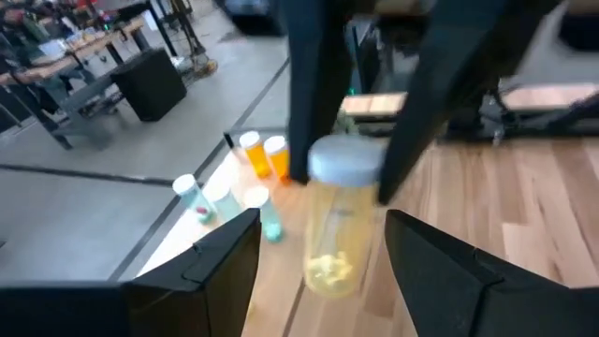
The surface at (168, 80) lies at roughly 10.5 ft from the camera.
The surface at (151, 168) and the surface at (502, 101) differ in depth, and the closer of them is the surface at (502, 101).
From the camera's viewpoint, the closer of the surface at (371, 320) and the surface at (16, 197) is the surface at (371, 320).
The surface at (16, 197) lies at a distance from the surface at (184, 28) of about 8.4 ft.
The surface at (184, 28) is farther from the camera than the surface at (137, 88) by 3.0 ft.
Between the surface at (151, 168) and the surface at (137, 88), the distance is 3.2 ft.
